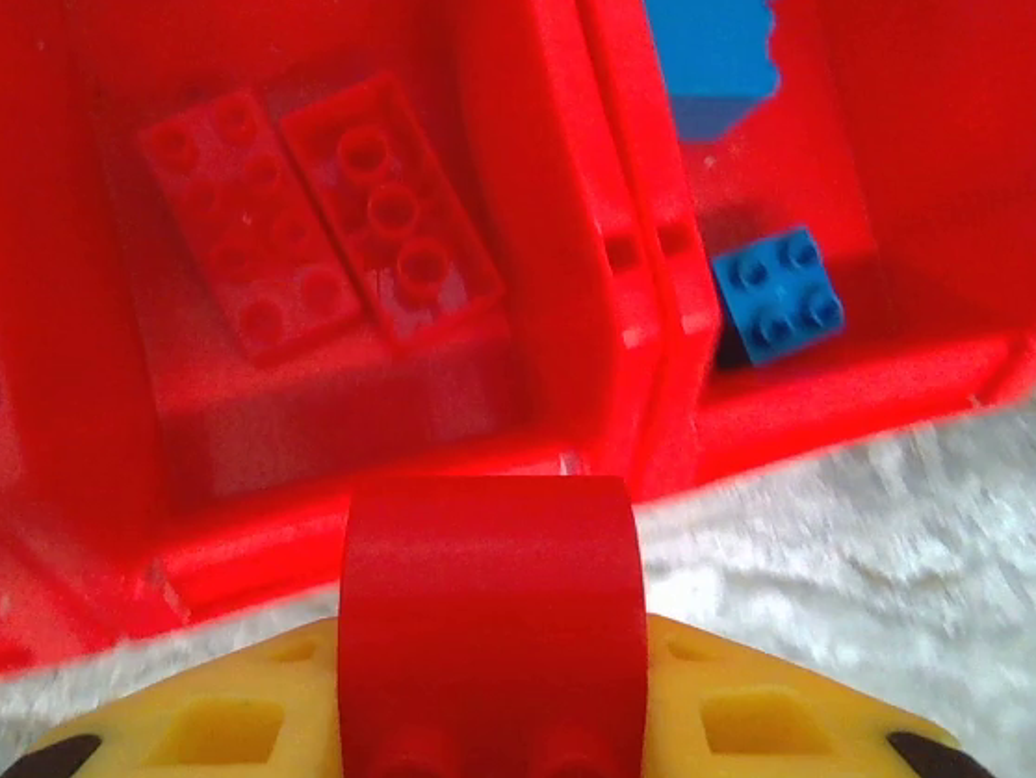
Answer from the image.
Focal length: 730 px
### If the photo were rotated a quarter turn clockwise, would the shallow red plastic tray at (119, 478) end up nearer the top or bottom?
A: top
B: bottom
A

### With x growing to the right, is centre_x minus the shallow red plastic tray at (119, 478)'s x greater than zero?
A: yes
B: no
A

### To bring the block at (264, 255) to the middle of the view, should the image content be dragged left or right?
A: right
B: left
A

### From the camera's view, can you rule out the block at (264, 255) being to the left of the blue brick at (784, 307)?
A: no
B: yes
A

